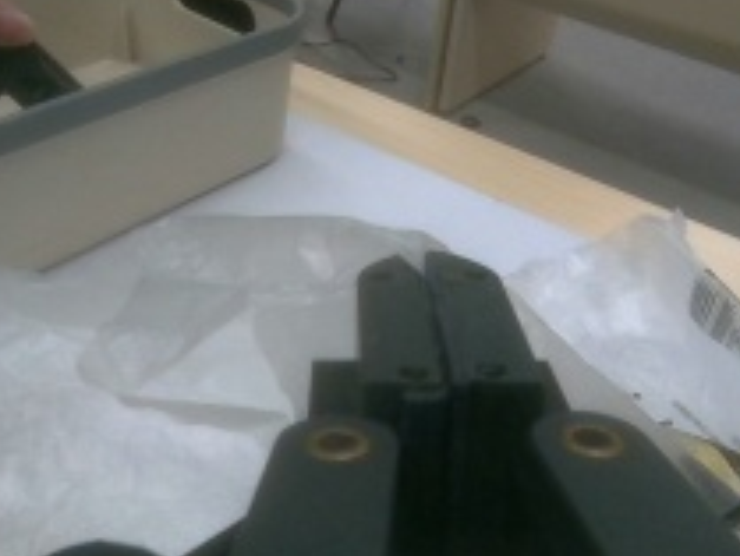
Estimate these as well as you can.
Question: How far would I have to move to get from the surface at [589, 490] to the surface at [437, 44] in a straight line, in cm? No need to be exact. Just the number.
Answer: 185

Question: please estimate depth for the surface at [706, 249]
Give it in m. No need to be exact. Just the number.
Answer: 0.47

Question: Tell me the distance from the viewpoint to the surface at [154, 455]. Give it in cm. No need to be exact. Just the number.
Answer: 29

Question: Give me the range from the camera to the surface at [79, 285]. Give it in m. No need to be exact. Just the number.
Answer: 0.36

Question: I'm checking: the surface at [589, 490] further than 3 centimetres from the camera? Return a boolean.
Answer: true

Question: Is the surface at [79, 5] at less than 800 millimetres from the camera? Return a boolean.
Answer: true

